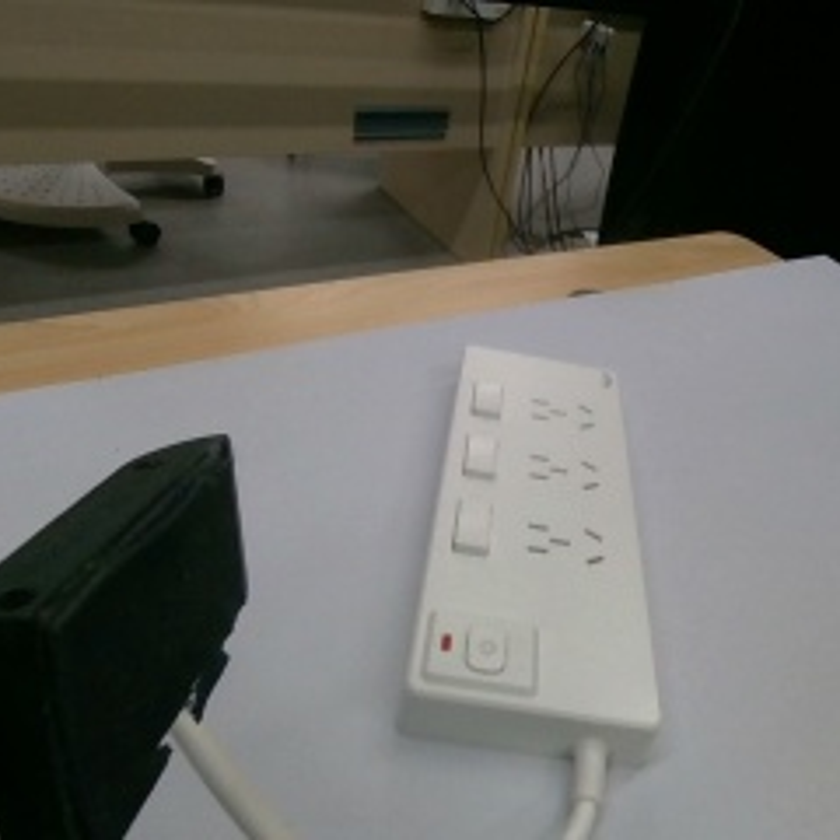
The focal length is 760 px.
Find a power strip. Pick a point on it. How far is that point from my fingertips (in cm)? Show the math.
Where the fingertips would meet: pixel (566, 463), depth: about 11.2 cm
Power strip: pixel (530, 677), depth: about 25.2 cm
Forward = object depth - fingertip depth = 25.2 - 11.2 = 14.0 cm
Right of the fingertips: about 0.1 cm
Down from the fingertips: about 7.9 cm
Total distance = sqrt(forward^2 + right^2 + down^2) = sqrt(14.0^2 + 0.1^2 + 7.9^2) = 16.1 cm
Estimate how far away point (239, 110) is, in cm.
139.2
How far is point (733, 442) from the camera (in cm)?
42.7
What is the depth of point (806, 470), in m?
0.419
